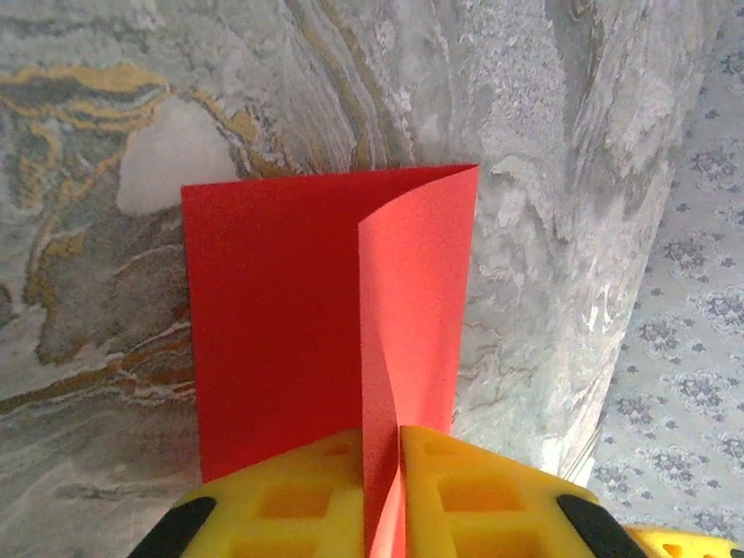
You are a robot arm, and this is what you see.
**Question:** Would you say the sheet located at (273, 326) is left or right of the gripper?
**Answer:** left

